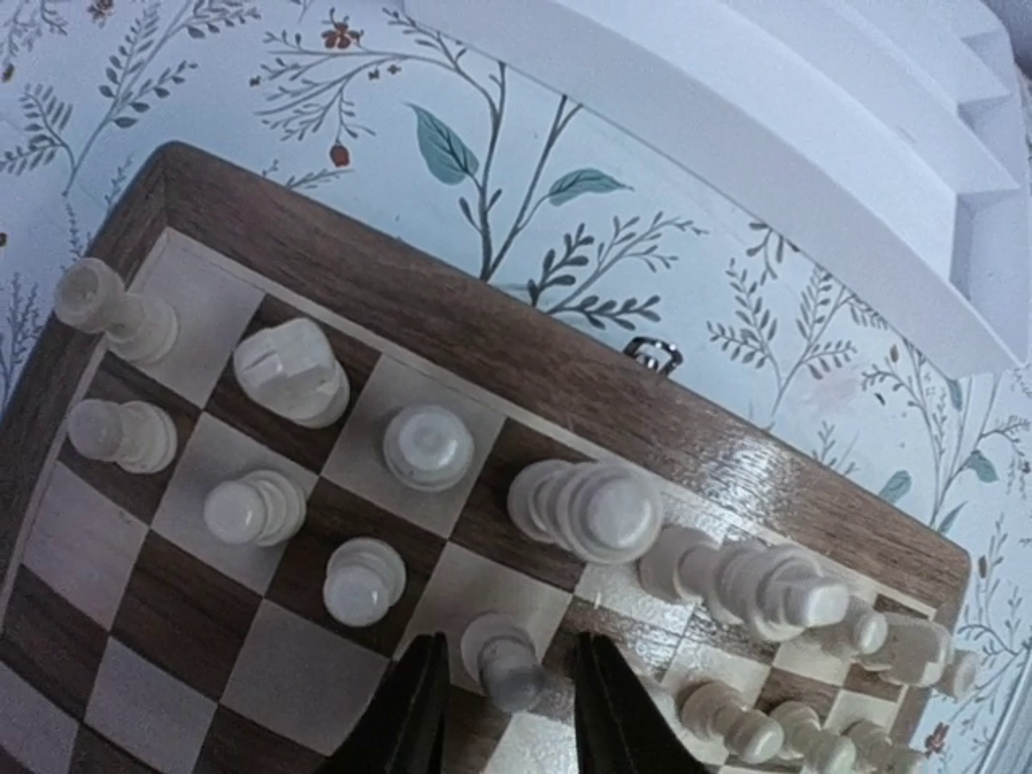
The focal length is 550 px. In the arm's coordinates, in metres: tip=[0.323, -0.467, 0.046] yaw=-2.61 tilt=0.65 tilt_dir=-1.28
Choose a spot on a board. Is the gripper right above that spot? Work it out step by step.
Board: pixel (166, 649)
Going straight down, the gripper lands at: (513, 657)
Offset right in the image ≈ -0.075 m
Offset up in the image ≈ -0.008 m
Image right, in the arm's axes = (cos(yaw), sin(yaw)) = (cos(-2.61), sin(-2.61)) = (-0.862, -0.507)
Image up, in the arm's axes = (-sin(yaw), cos(yaw)) = (0.507, -0.862)
Move = offset right × image right + offset up × image up = -0.075 × (-0.862, -0.507) + (-0.008) × (0.507, -0.862) = (0.061, 0.045) m
Goal = tip + move = (0.323, -0.467) + (0.061, 0.045) = (0.384, -0.422) m
Length of the move = √(0.061² + 0.045²) = 0.076 m
Lined up (within 0.02 m)? 0.076 ≥ 0.02, so no
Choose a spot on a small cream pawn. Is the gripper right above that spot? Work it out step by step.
Small cream pawn: pixel (134, 436)
Going straight down, the gripper lands at: (513, 657)
Offset right in the image ≈ -0.075 m
Offset up in the image ≈ 0.040 m
Image right, in the arm's axes = (cos(yaw), sin(yaw)) = (cos(-2.61), sin(-2.61)) = (-0.862, -0.507)
Image up, in the arm's axes = (-sin(yaw), cos(yaw)) = (0.507, -0.862)
Move = offset right × image right + offset up × image up = -0.075 × (-0.862, -0.507) + 0.040 × (0.507, -0.862) = (0.085, 0.004) m
Goal = tip + move = (0.323, -0.467) + (0.085, 0.004) = (0.408, -0.463) m
Length of the move = √(0.085² + 0.004²) = 0.085 m
Lined up (within 0.02 m)? 0.085 ≥ 0.02, so no
